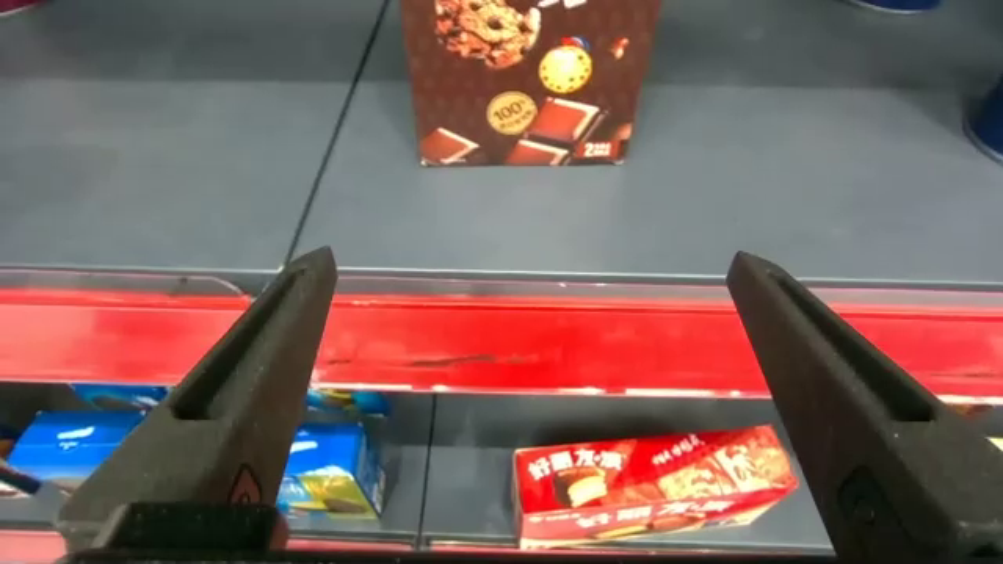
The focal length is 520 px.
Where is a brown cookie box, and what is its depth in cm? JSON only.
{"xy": [478, 41], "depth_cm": 18.7}
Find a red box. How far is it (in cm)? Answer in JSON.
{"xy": [607, 491], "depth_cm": 43.2}
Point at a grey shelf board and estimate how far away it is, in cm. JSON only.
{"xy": [806, 163], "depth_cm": 23.2}
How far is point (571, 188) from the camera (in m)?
0.222
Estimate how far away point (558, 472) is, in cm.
44.4
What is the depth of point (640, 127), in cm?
24.8
